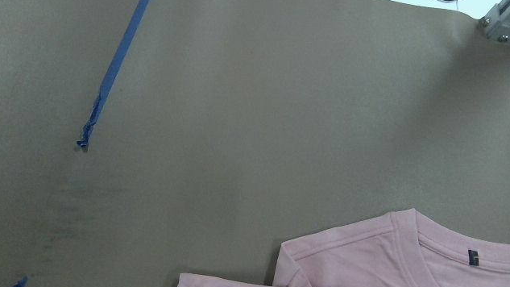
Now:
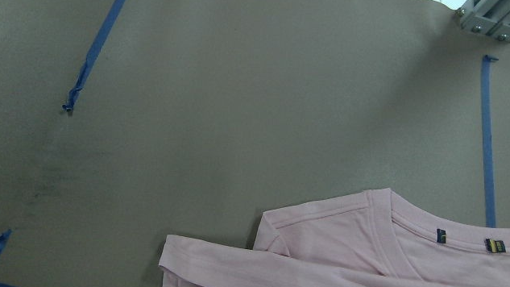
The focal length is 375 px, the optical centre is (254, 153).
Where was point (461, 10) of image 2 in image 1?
[485, 20]
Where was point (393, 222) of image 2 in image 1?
[421, 245]
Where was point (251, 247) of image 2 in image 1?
[271, 283]
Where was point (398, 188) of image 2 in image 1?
[426, 210]
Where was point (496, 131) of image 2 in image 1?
out of view
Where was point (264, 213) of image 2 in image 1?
[283, 244]
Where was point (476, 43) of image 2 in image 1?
[500, 52]
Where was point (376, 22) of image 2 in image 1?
[394, 34]
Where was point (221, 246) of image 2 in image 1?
[240, 280]
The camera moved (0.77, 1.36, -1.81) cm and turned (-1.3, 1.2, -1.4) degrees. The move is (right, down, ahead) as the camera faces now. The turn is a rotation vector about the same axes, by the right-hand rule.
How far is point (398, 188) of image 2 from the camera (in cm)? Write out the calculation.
Match in image 1: (426, 210)
Lens distortion: small
Without the rotation = (426, 210) rotated by (1.3, -1.2, 1.4) degrees = (415, 205)
Shift in x = 415 − 398 = 17 px
Pixels from centre = 415 − 254 = 161 px
Depth = (focal length × move right − pixels from centre × move ahead) / shift = (375 × 0.77 − 161 × (-1.81)) / 17 = (288.75 − (-291.41)) / 17 = 580.16 / 17 = 34.1 cm
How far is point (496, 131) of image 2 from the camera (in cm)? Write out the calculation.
Match in image 1: out of view, so can't triangulate
Estimated depth ≈ 38.6 cm
